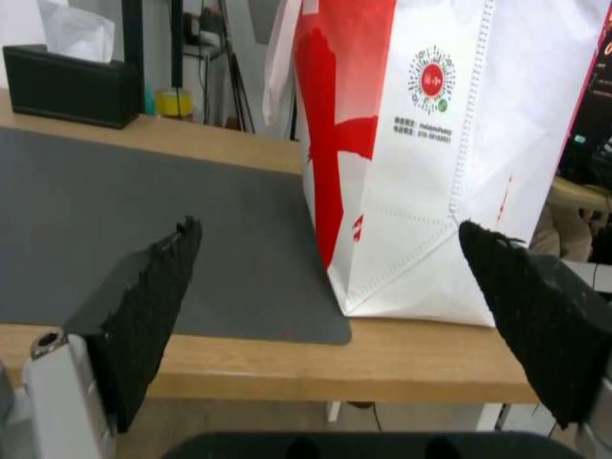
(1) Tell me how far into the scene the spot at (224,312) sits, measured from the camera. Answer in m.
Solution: 0.331
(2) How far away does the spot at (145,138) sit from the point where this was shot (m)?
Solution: 0.642
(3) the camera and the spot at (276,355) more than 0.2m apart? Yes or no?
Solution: Yes
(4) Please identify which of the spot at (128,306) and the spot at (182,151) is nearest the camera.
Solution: spot at (128,306)
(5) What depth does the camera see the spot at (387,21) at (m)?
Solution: 0.254
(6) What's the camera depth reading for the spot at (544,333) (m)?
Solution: 0.089
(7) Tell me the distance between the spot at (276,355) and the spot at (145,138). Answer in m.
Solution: 0.518
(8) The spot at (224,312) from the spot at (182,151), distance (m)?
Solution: 0.391
